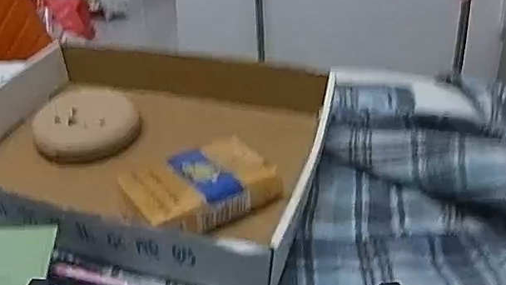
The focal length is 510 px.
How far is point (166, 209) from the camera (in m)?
0.273
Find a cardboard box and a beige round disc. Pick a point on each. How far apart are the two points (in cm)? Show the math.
Cardboard box: at (284, 111), depth ~ 38.9 cm
Beige round disc: at (89, 122), depth ~ 36.5 cm
Gap in the image plane ~ 14.5 cm
Depth gap = 38.9 - 36.5 = 2.4 cm
Straight-line distance = sqrt(gap in the image plane**2 + depth gap**2) = sqrt(14.5**2 + 2.4**2) = 14.7 cm
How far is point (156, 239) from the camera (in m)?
0.243
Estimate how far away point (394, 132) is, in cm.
34.0
